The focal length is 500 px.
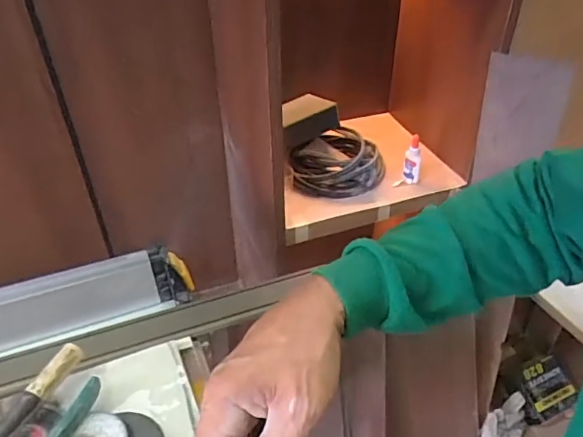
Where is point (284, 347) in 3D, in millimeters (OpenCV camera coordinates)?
(-4, 83, 320)

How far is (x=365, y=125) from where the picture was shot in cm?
126.6

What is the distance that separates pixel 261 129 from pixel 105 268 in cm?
44.7

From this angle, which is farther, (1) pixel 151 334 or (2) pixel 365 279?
(1) pixel 151 334

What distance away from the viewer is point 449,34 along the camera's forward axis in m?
1.009

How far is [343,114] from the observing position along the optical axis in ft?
3.965

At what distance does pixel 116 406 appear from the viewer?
586 mm

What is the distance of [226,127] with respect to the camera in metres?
1.082

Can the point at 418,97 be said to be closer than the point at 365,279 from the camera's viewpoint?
No

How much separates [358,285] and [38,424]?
1.425 ft

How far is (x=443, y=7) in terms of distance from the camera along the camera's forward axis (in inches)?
35.93

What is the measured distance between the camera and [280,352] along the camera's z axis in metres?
0.319

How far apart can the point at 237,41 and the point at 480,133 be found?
48.1cm

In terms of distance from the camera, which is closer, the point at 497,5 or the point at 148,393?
the point at 148,393

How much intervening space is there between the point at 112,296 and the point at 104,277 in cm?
3.9

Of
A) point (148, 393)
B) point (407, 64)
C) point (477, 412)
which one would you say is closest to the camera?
point (148, 393)

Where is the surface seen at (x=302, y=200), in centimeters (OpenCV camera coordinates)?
(2.2, -3.6, 97.8)

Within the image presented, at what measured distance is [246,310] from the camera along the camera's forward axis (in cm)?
73.5

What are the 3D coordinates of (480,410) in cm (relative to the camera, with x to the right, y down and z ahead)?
(51.4, 52.3, 132.1)

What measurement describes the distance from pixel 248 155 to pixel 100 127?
35.6 cm

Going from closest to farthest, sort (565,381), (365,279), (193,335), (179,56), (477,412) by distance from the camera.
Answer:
(365,279) < (193,335) < (179,56) < (477,412) < (565,381)

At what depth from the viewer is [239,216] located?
4.054ft

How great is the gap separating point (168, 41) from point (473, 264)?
74.1cm
